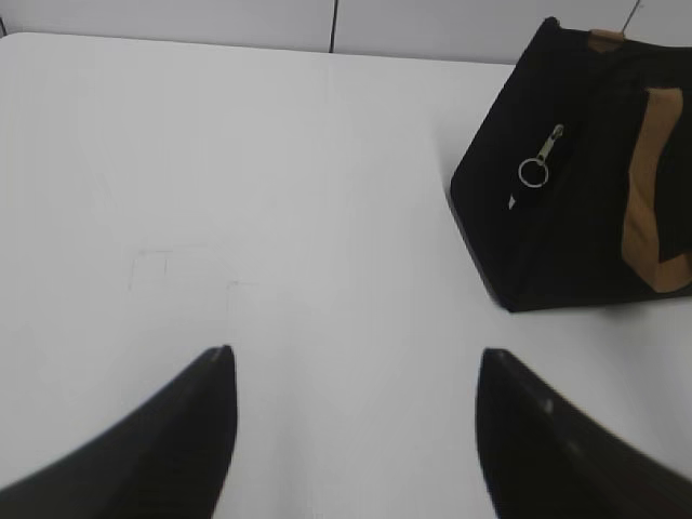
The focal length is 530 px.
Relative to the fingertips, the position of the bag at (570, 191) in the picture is higher.
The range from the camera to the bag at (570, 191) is 13.4 inches.
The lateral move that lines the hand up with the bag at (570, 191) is 5.4 inches to the right.
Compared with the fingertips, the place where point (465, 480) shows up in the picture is lower.
